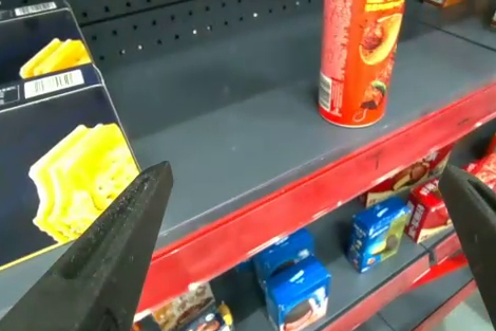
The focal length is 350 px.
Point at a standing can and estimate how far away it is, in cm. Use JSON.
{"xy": [360, 58], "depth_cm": 28.4}
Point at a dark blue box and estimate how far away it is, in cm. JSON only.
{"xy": [14, 168], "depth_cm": 18.9}
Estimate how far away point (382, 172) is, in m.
0.338
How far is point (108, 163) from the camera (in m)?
0.214
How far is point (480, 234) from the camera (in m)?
0.102
